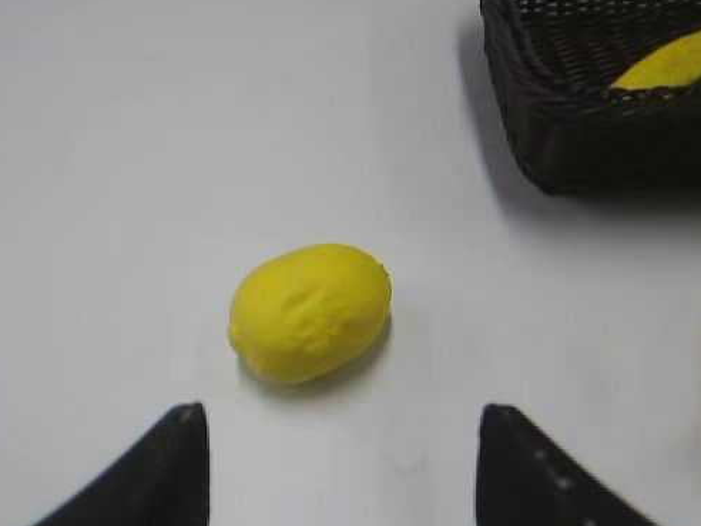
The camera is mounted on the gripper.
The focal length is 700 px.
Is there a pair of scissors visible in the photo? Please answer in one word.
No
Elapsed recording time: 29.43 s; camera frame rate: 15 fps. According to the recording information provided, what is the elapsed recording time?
The elapsed recording time is 29.43 s.
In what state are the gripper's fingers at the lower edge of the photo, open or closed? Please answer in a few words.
Open, with a gap between them
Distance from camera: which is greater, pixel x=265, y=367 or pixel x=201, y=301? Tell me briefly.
Pixel x=201, y=301 is the farther one.
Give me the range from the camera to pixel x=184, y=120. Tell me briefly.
Its depth is about 45.9 centimeters.
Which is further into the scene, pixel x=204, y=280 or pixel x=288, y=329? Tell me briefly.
Farther: pixel x=204, y=280
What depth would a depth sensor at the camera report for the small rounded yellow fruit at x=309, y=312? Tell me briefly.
It's 32.3 centimeters away.
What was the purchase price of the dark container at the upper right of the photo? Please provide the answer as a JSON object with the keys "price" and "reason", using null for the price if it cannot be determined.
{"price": null, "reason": "The price cannot be determined from the photo."}
